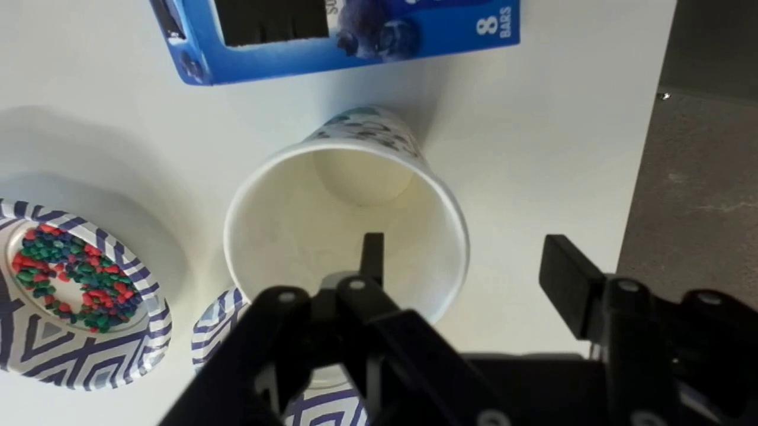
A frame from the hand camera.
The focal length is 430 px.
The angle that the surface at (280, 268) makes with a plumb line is 5°.
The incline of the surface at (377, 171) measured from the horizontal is 2°.
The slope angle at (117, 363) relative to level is 63°.
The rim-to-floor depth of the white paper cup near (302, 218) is 115 mm.
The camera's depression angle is 63°.
